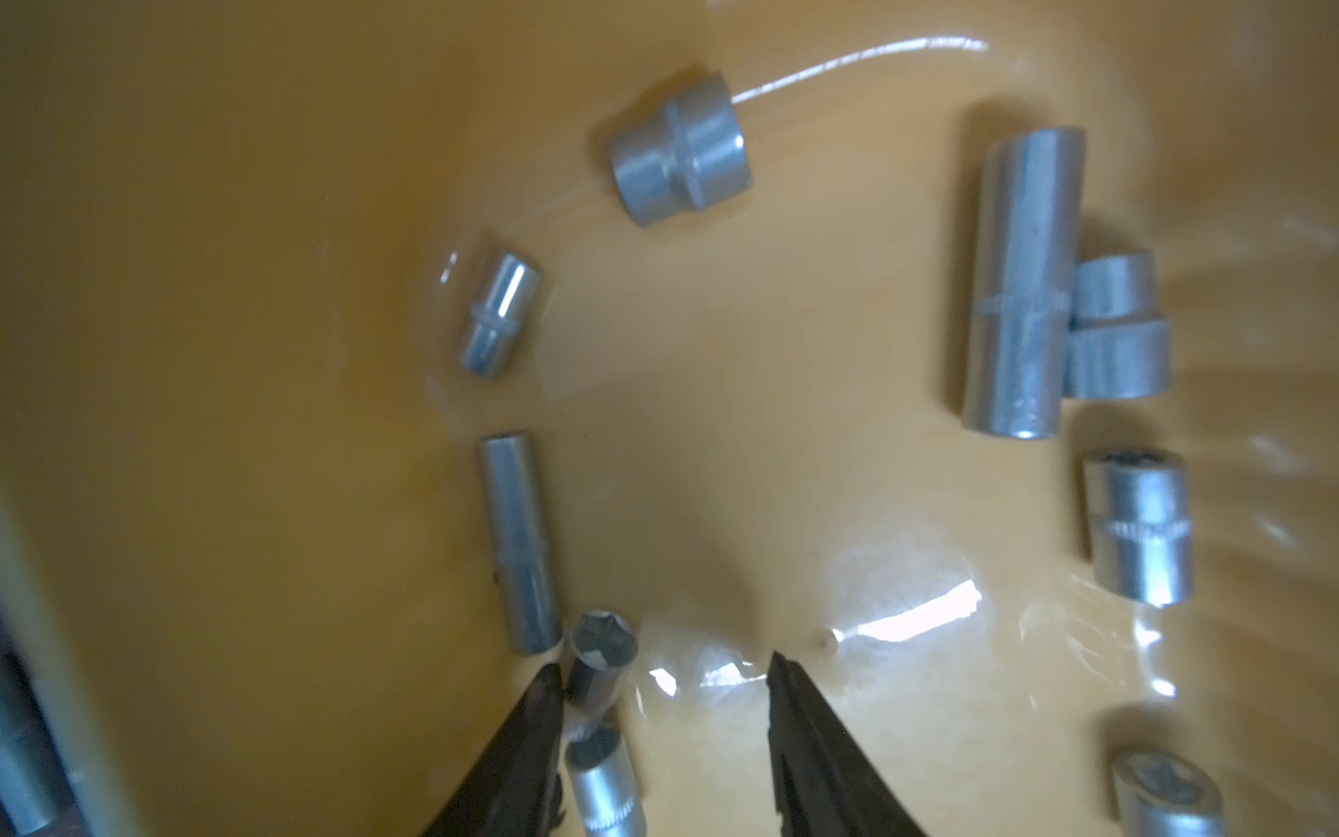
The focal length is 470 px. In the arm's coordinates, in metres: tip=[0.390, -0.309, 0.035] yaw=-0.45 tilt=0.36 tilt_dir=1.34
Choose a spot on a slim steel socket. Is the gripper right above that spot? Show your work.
Slim steel socket: at (1034, 164)
Going straight down, the gripper lands at: (673, 641)
Error right in the image ≈ 0.060 m
Error up in the image ≈ 0.091 m
Image right, in the arm's axes = (cos(yaw), sin(yaw)) = (cos(-0.45), sin(-0.45)) = (0.900, -0.435)
Image up, in the arm's axes = (-sin(yaw), cos(yaw)) = (0.435, 0.900)
Move = error right · image right + error up · image up = 0.060 · (0.900, -0.435) + 0.091 · (0.435, 0.900) = (0.094, 0.056) m
Goal = tip + move = (0.390, -0.309) + (0.094, 0.056) = (0.484, -0.253) m
Length of the move = √(0.094² + 0.056²) = 0.109 m
Lined up (within 0.02 m)? 0.109 ≥ 0.02, so no
